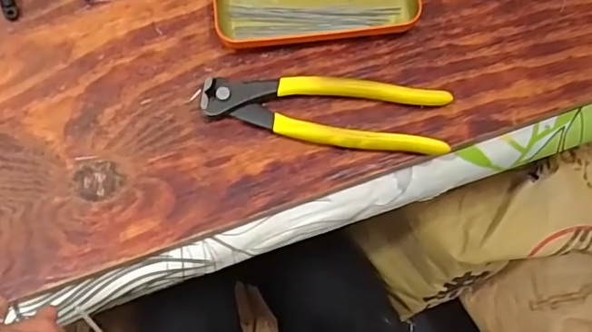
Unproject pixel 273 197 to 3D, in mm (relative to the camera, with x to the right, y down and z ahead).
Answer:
(-15, 21, 356)

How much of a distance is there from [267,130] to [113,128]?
4.18 inches

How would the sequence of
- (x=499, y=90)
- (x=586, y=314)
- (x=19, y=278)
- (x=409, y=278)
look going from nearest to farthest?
(x=19, y=278) < (x=499, y=90) < (x=409, y=278) < (x=586, y=314)

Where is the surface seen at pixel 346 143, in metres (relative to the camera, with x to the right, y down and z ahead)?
(0.033, -0.015, 0.357)

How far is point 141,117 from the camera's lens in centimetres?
37.4

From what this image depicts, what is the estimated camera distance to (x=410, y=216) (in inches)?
22.36

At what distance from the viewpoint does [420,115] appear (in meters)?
0.377

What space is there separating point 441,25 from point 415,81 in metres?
0.051

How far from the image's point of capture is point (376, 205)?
14.98 inches

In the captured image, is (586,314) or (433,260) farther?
(586,314)

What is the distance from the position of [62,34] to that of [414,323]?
2.970 feet

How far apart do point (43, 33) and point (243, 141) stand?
17.2 centimetres

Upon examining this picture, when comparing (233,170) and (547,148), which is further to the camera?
(547,148)

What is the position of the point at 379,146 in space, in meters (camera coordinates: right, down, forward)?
(0.055, -0.013, 0.356)

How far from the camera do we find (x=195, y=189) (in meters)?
0.357

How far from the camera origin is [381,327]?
576 mm

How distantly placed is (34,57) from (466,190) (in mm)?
412

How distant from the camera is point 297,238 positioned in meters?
0.378

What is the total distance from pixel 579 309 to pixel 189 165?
2.213 feet

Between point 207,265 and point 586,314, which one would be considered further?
point 586,314

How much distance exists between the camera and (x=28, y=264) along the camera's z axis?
0.341 m

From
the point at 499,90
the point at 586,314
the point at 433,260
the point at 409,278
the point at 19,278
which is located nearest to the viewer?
the point at 19,278

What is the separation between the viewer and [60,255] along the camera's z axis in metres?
0.343
